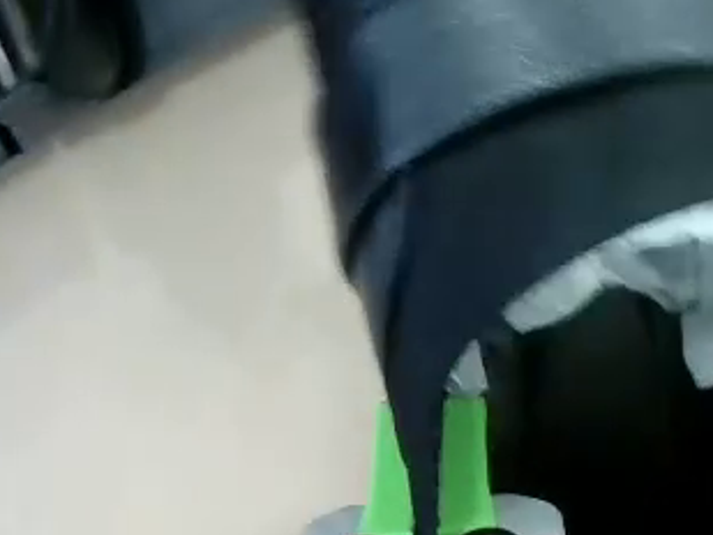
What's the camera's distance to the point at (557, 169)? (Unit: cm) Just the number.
8.6
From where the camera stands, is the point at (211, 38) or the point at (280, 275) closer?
point at (211, 38)
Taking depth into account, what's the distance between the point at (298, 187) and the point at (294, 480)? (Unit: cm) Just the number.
16.3
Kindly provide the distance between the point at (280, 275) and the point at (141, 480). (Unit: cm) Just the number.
15.0
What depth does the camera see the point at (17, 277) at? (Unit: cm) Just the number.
46.5
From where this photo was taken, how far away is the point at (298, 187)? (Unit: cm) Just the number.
44.0
